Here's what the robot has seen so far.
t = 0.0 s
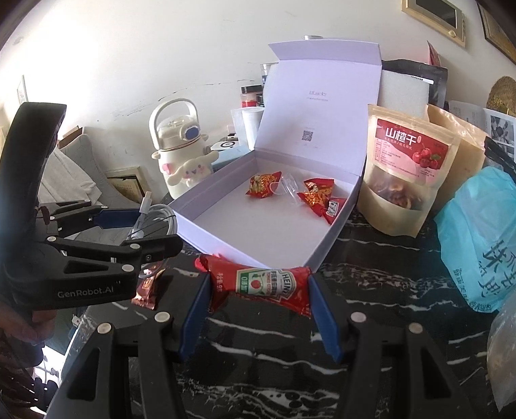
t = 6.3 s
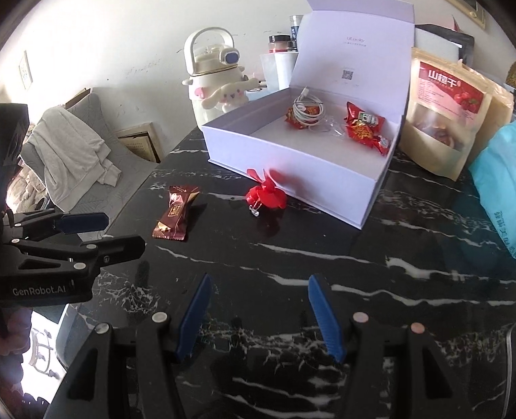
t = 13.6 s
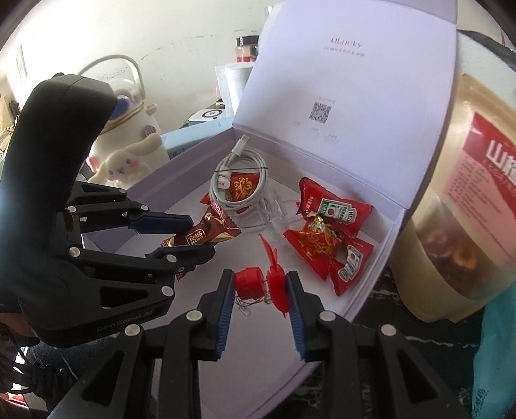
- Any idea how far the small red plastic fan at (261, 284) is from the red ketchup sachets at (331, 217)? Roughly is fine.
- Around 93 millimeters
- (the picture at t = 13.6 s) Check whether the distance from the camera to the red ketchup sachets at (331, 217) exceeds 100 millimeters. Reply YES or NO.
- YES
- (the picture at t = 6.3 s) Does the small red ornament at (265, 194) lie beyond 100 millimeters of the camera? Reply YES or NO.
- YES
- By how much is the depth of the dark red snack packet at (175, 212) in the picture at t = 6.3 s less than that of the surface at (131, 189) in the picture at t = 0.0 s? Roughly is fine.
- 675 millimeters
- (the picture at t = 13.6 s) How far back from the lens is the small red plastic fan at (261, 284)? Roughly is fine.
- Around 108 millimeters
